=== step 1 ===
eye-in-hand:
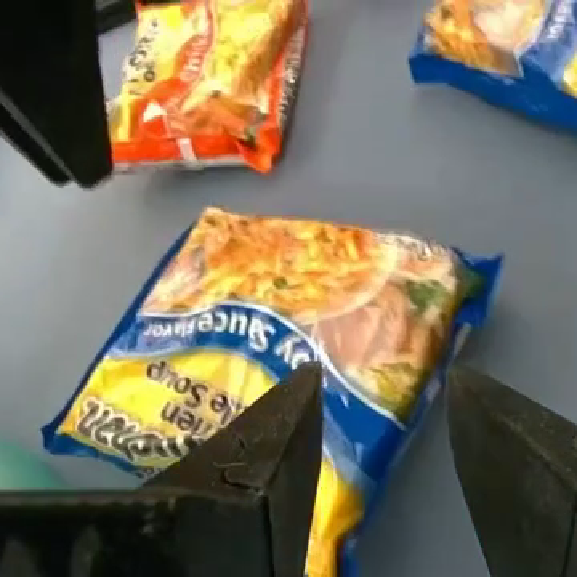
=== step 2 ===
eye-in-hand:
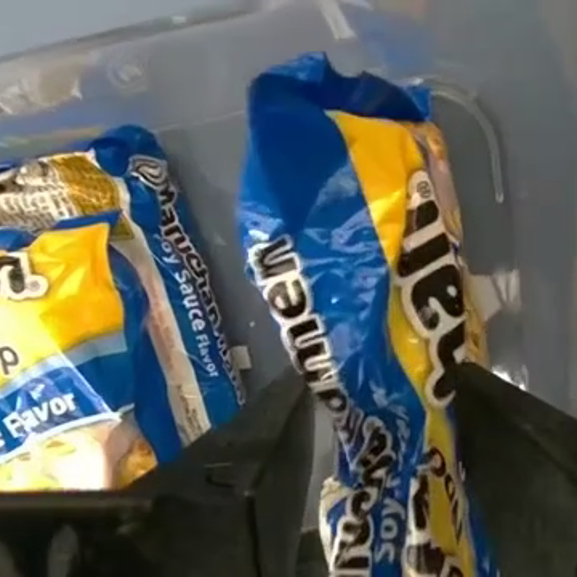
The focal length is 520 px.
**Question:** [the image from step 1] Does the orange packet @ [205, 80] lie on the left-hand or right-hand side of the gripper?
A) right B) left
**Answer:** B

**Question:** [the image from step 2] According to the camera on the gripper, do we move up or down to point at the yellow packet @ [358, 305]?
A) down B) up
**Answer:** B

